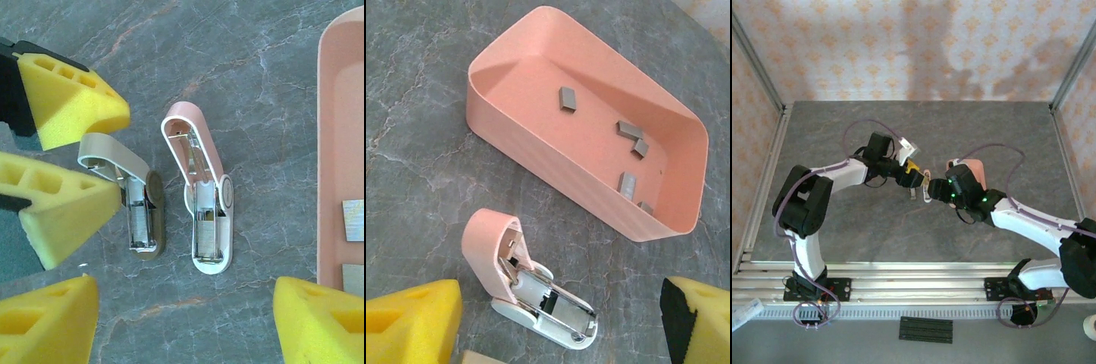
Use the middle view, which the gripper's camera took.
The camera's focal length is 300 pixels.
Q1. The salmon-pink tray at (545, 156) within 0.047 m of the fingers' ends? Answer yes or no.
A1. No.

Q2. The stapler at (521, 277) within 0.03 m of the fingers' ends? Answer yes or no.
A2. No.

